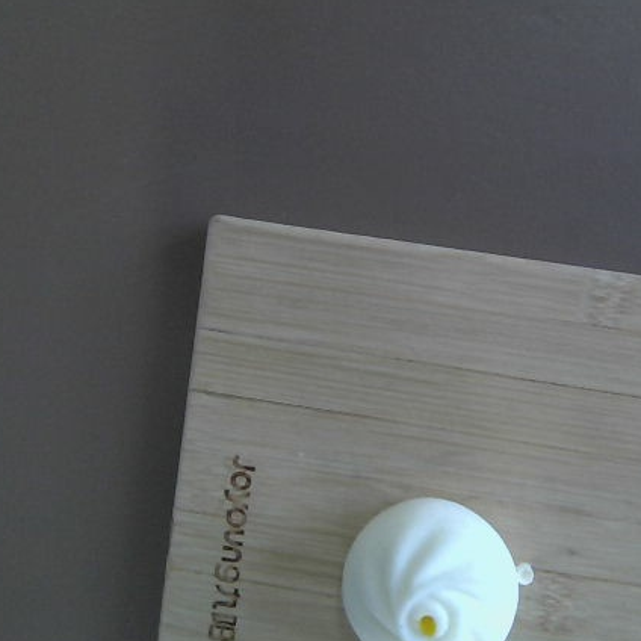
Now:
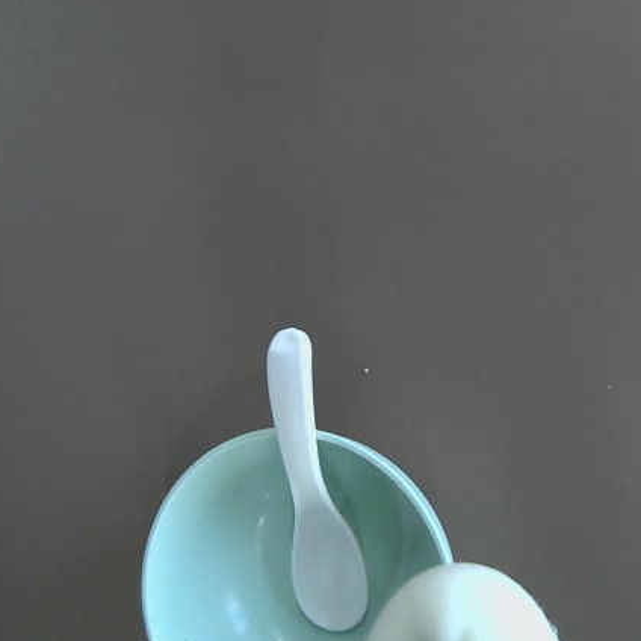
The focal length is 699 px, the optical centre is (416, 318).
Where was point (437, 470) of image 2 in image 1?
out of view
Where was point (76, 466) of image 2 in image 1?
out of view
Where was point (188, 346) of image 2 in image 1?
out of view
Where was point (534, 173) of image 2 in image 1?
out of view
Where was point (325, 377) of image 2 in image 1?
out of view
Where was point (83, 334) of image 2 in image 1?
out of view
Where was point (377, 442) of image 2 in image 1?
out of view
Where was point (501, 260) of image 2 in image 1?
out of view
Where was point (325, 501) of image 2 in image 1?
out of view
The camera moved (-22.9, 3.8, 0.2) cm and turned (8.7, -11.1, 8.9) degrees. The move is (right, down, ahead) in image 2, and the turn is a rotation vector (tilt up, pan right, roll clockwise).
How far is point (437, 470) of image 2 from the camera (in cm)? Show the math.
Same point in image 1: out of view, so can't triangulate
Depth ≈ 32.1 cm
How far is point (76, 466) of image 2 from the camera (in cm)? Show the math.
Same point in image 1: out of view, so can't triangulate
Depth ≈ 36.7 cm
